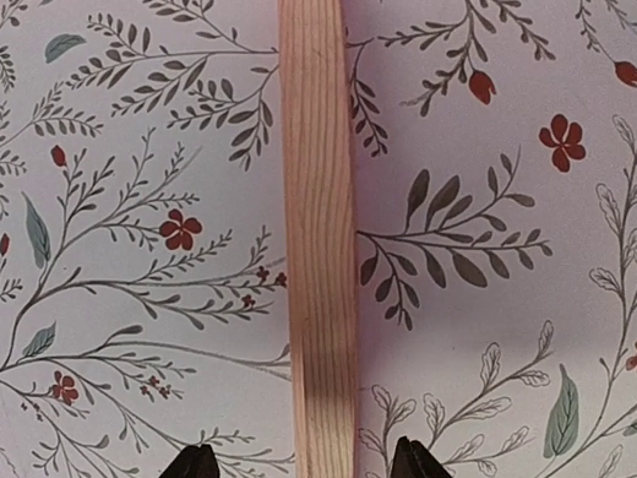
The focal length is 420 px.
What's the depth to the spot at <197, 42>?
Approximately 13.0 centimetres
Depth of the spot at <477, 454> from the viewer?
Approximately 12.2 centimetres
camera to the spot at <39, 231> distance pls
Approximately 14.3 centimetres
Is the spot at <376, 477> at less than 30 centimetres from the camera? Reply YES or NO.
YES
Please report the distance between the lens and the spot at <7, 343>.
Approximately 15.0 centimetres
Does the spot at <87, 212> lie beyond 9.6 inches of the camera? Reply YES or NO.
NO
